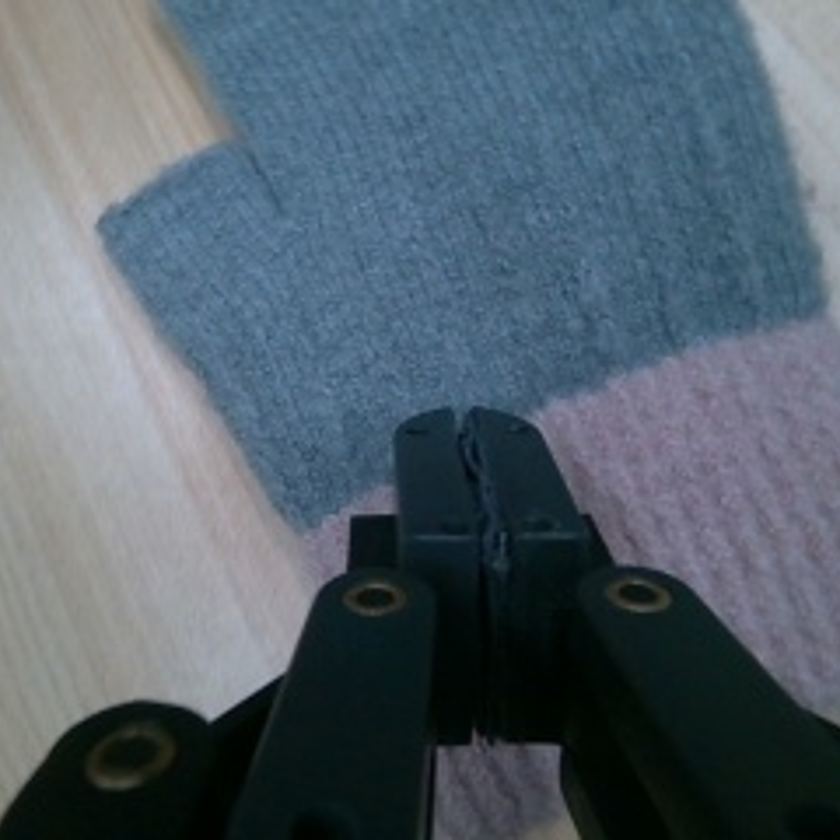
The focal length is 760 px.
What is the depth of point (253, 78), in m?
0.130
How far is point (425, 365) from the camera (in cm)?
10.7
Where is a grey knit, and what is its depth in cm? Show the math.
Location: (488, 215)
Endpoints: (146, 303), (750, 50)
Span in pixels = sqrt((750 - 146)^2 + (303 - 50)^2) = 655 px
True span: about 10.5 cm
Distance = focal length * true span / span in pixels = 760 * 10.5 / 655 = 12.2 cm
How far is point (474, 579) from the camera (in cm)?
7.7
